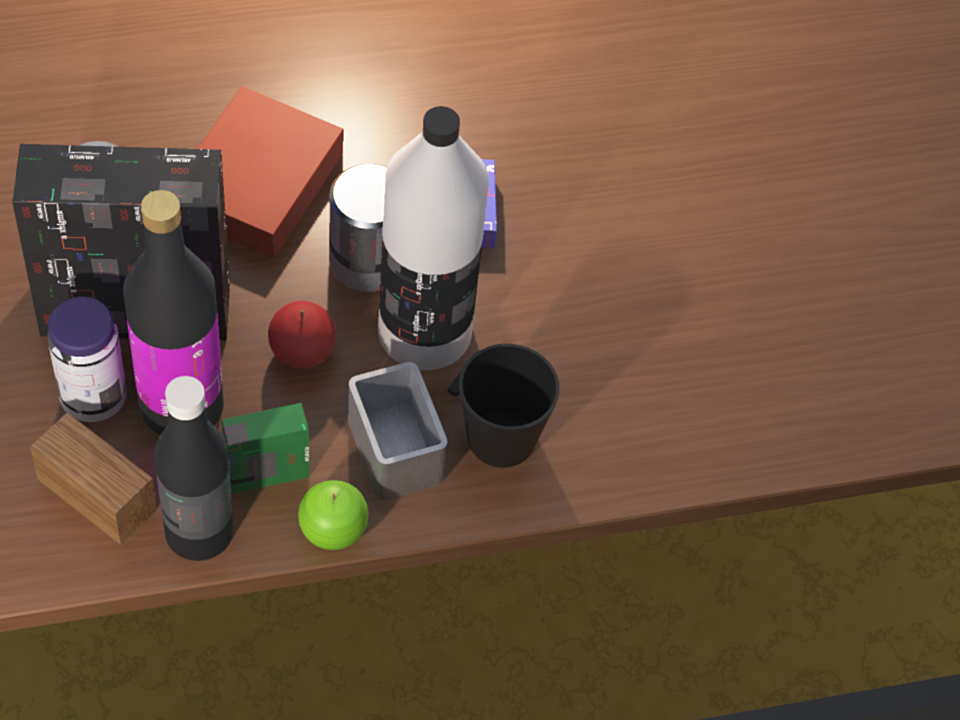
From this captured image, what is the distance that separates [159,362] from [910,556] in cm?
125.3

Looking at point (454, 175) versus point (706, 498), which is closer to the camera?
point (454, 175)

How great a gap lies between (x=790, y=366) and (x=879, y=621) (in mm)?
768

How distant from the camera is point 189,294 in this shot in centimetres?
169.6

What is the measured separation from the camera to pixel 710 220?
6.669 feet

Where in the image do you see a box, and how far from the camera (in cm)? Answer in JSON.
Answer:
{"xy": [104, 219], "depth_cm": 175.8}

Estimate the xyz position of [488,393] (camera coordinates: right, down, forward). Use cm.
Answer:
(0.8, 3.0, 187.4)

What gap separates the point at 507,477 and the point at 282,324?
9.67 inches

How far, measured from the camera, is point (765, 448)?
189.7 centimetres

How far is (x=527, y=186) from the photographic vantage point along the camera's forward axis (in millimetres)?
2040

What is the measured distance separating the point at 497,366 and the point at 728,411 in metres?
0.228

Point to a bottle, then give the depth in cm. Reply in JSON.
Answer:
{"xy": [431, 244], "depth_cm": 175.0}

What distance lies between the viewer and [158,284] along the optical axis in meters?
1.682

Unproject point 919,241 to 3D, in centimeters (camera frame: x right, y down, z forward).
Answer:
(43.2, -11.6, 203.6)

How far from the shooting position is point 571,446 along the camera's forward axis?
1885 millimetres

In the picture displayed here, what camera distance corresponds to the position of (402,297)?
6.003ft

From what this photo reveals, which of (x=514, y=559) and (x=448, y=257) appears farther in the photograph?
(x=514, y=559)

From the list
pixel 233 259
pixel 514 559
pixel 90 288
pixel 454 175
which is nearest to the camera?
pixel 454 175

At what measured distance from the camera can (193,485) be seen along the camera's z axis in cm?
168.5
